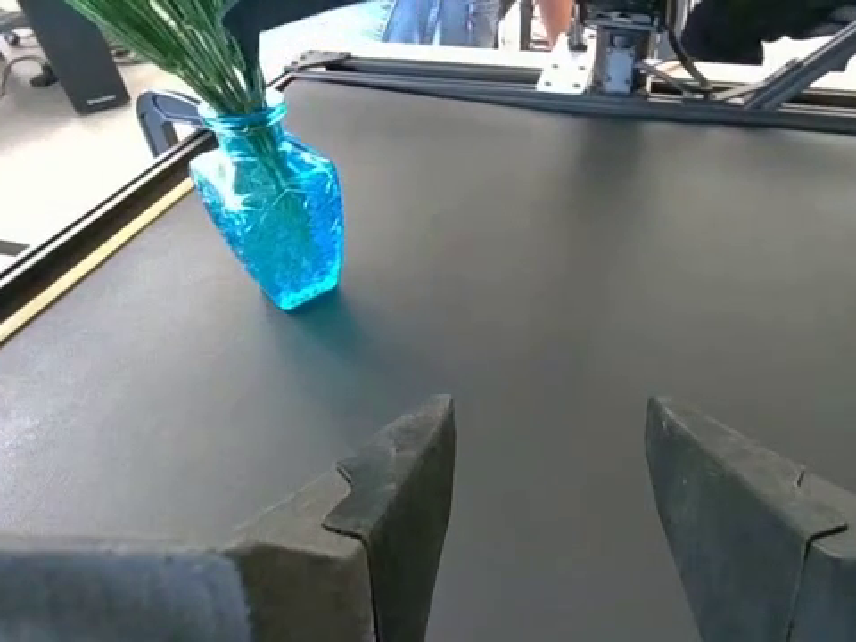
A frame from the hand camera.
In the wrist view, the vertical jog that puts the tool tip in line with the blue vase is 0.7 inches up.
With the gripper as reference, the blue vase sits to the left.
Ignoring sideways offset, the blue vase is ahead of the fingertips along the gripper's pointing direction by 9.5 inches.
